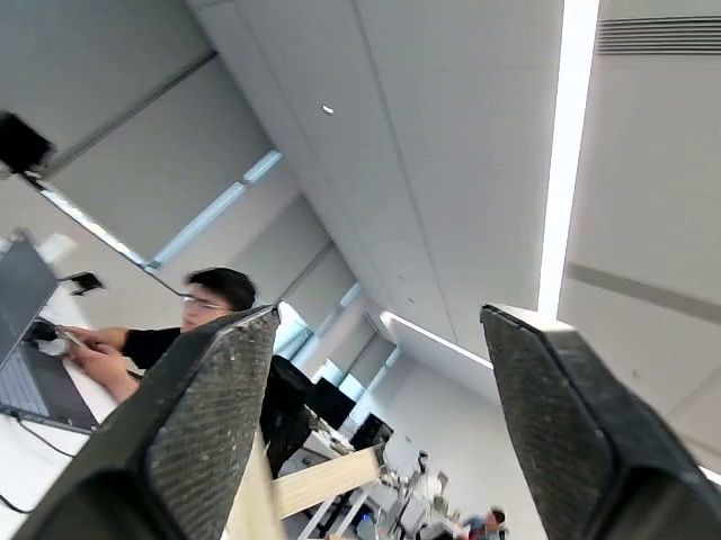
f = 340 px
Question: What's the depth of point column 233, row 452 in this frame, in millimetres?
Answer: approximately 74 millimetres

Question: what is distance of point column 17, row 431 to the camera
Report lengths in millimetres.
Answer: approximately 557 millimetres

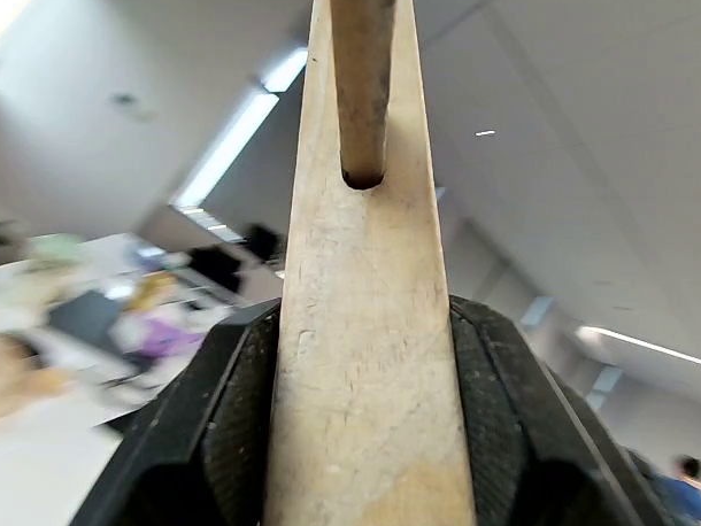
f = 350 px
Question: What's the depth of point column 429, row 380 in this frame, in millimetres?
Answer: approximately 73 millimetres

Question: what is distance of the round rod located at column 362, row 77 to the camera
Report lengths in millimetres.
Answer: approximately 70 millimetres

